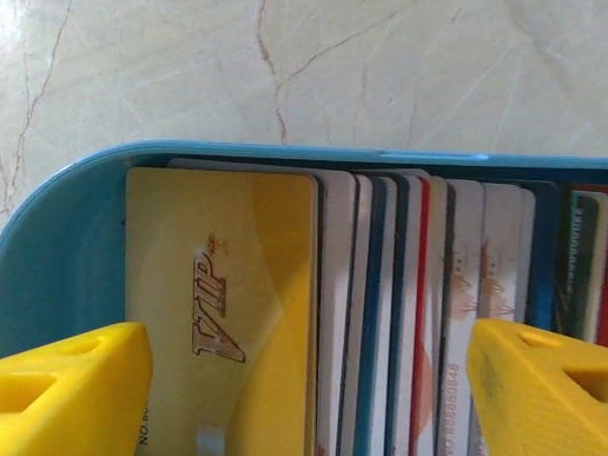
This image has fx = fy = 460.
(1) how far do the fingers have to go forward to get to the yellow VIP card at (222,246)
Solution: 3.2 cm along the approach axis.
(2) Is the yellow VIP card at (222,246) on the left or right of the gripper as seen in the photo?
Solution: Left!
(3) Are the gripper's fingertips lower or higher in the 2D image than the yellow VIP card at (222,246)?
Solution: The gripper's fingertips are lower in the 2D image.
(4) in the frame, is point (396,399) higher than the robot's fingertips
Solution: No.
